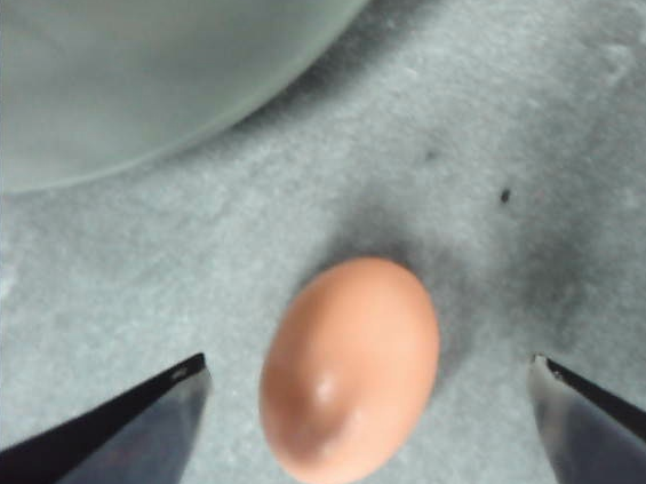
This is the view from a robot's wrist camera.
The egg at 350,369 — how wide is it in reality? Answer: 1.6 inches wide.
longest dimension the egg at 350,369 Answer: 2.3 inches or so.
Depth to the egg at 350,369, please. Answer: The depth is 4.8 inches.
